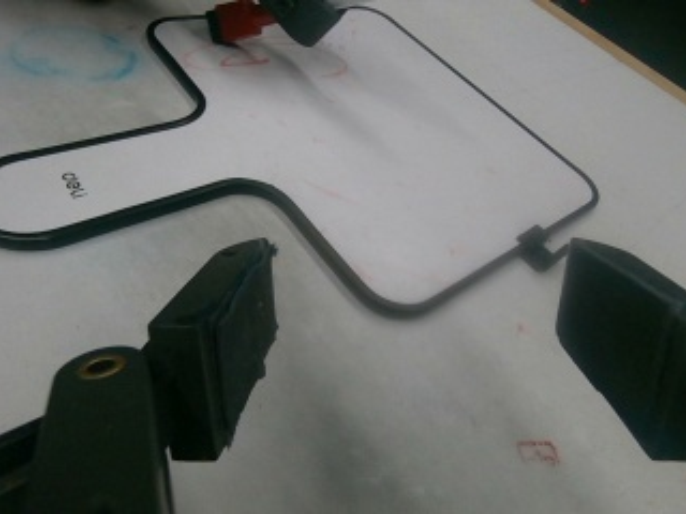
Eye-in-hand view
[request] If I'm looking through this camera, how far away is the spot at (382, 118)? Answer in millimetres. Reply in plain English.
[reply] The spot at (382, 118) has a depth from the camera of 234 mm.
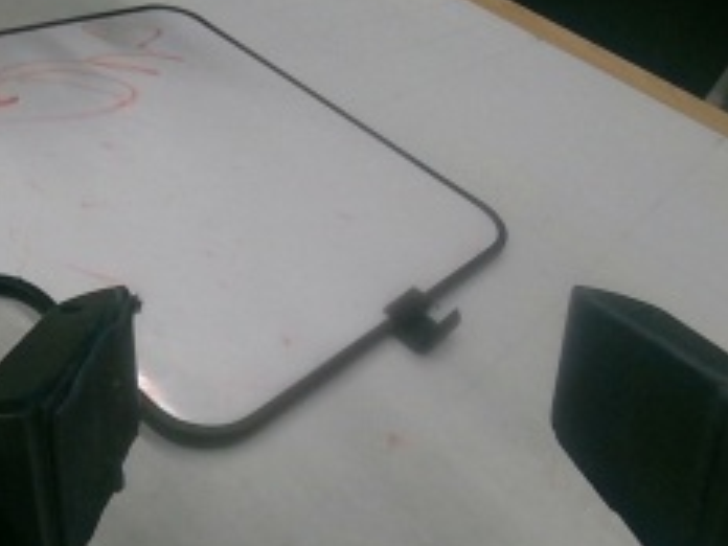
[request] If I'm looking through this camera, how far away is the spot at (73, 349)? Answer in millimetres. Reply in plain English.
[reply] The spot at (73, 349) has a depth from the camera of 76 mm.
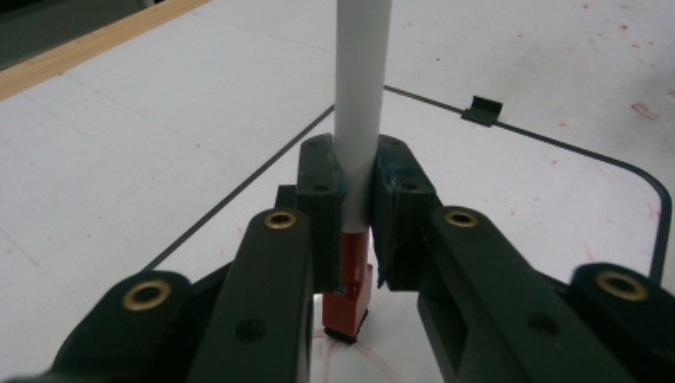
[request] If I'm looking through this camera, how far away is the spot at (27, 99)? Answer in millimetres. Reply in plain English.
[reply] The spot at (27, 99) has a depth from the camera of 240 mm.
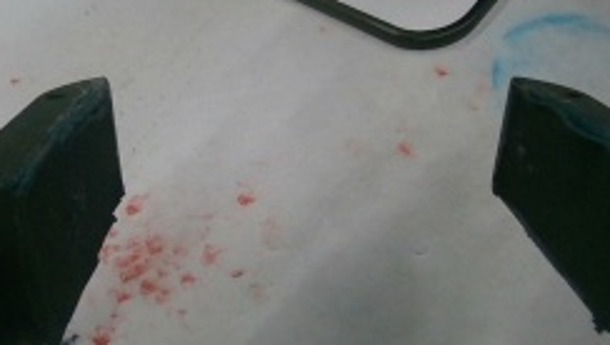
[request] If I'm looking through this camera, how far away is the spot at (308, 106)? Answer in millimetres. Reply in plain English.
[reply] The spot at (308, 106) has a depth from the camera of 162 mm.
